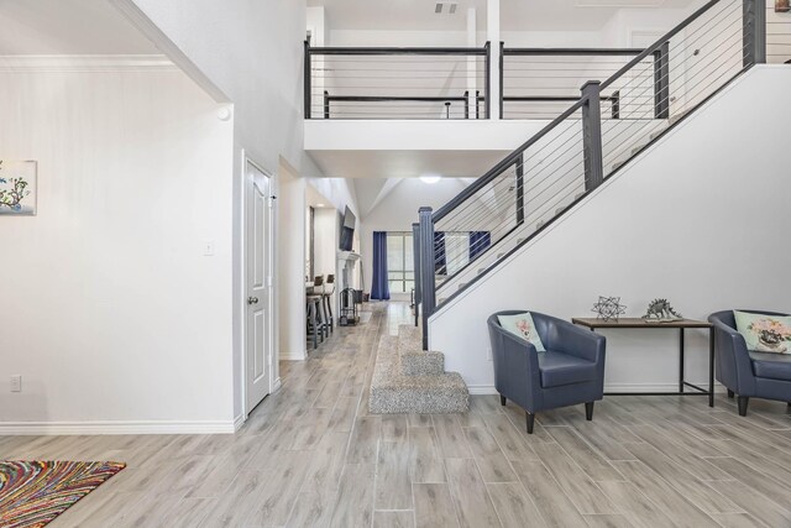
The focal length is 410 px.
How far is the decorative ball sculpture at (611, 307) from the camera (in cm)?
370.3
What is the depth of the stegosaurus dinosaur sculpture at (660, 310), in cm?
359.8
